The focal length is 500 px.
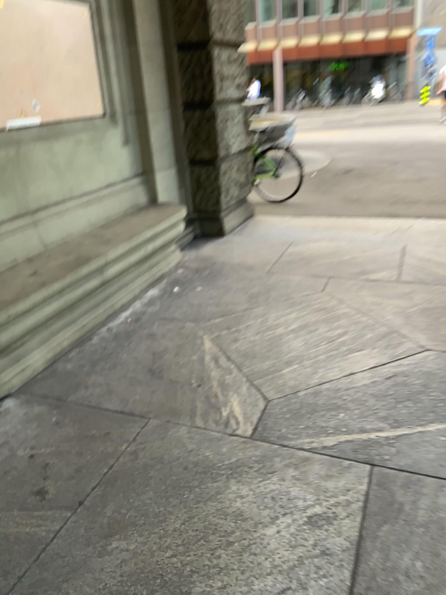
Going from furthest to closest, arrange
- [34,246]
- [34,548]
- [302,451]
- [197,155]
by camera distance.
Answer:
[197,155], [34,246], [302,451], [34,548]

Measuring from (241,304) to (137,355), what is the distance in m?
0.87

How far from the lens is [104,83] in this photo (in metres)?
3.70

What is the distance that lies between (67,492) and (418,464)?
1.35 m

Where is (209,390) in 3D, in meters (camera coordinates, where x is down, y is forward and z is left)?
(0.49, 2.46, 0.06)

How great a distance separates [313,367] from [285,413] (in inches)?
16.4

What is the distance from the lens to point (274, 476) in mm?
1909

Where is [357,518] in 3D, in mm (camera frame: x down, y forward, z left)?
(778, 1704, -465)

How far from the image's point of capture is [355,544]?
1.61 m

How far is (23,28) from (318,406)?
107 inches

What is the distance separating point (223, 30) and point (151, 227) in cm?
215

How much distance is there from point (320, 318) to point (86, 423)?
155 cm

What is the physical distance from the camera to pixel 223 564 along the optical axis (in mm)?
1573

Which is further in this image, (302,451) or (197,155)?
(197,155)

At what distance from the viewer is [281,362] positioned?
2.66m

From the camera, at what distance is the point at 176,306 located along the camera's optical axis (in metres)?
3.40

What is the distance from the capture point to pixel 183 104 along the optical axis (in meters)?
4.60

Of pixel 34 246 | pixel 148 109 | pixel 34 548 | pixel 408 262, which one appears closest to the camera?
pixel 34 548

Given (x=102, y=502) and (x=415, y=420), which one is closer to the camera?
(x=102, y=502)

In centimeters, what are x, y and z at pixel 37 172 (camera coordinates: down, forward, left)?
(-75, 312, 116)

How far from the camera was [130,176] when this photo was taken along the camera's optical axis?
409cm

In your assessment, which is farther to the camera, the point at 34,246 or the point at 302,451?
the point at 34,246

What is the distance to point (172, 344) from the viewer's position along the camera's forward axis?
2.92m
